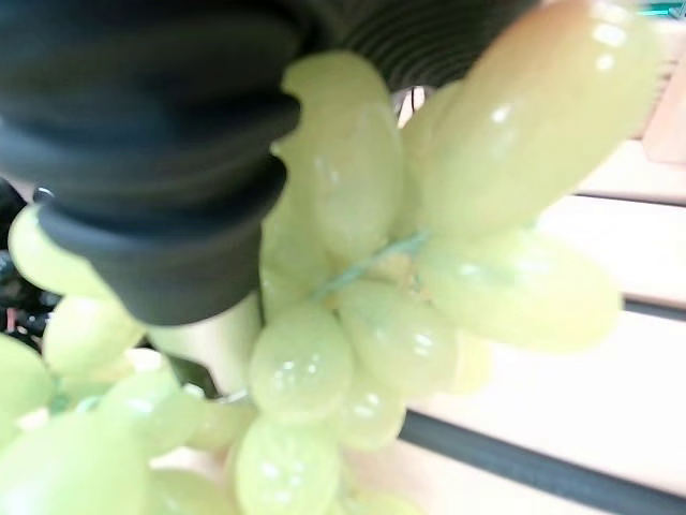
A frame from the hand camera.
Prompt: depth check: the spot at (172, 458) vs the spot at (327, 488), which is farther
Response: spot at (172, 458)

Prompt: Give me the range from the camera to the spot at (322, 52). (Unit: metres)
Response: 0.068

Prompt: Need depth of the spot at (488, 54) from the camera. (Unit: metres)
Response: 0.068

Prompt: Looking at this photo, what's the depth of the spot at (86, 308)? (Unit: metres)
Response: 0.097

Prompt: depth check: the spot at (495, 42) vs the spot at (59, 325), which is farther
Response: spot at (59, 325)

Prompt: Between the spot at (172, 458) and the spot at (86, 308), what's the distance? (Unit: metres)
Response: 0.057

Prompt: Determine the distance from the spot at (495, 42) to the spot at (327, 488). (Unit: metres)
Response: 0.109

